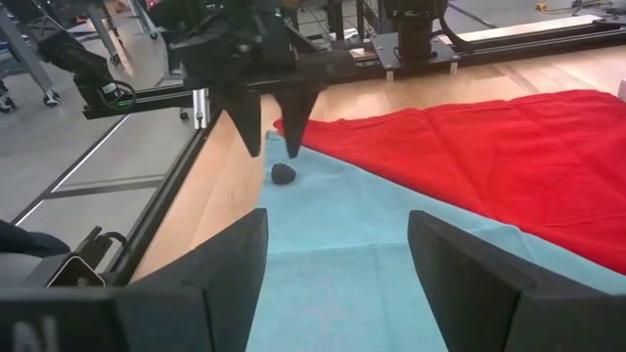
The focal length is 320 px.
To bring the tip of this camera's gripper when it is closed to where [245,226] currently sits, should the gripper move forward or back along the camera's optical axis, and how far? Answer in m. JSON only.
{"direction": "back", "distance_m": 0.021}

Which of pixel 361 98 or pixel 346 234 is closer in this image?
pixel 346 234

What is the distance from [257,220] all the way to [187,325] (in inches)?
1.75

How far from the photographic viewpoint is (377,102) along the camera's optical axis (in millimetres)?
495

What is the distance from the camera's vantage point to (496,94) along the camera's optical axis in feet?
1.482

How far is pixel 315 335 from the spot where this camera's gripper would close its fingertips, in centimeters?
14.3

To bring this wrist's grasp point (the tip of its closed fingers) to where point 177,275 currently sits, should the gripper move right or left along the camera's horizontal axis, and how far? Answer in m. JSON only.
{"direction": "left", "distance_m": 0.037}

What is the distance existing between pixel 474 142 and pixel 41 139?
3723mm

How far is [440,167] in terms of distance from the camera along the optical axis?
334 millimetres

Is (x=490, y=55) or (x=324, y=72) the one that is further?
(x=490, y=55)

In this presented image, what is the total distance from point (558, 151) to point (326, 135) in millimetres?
259

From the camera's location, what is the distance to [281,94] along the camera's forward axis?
29.3cm

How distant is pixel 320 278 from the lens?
25.5 cm

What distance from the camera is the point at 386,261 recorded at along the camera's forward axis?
0.841ft

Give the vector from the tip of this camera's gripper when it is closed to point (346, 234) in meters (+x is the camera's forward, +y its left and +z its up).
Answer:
(0.178, -0.020, -0.035)

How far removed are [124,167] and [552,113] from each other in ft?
8.142

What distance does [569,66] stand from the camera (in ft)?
1.608

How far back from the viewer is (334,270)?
0.849 ft

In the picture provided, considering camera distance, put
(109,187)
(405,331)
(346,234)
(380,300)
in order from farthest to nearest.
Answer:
1. (109,187)
2. (346,234)
3. (380,300)
4. (405,331)

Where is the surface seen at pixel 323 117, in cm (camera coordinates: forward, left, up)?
(48.2, -1.6, 8.6)

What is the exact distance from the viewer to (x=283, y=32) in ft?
0.968

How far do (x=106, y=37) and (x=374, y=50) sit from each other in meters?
5.024

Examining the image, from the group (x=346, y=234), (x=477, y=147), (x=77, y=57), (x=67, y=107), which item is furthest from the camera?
(x=67, y=107)

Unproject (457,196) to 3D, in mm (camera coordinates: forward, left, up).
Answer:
(296, -135, -20)

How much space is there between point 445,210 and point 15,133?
421.1cm

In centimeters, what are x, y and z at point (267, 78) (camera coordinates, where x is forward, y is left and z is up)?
(29.7, 4.2, 9.0)

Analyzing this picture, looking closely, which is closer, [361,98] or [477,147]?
[477,147]
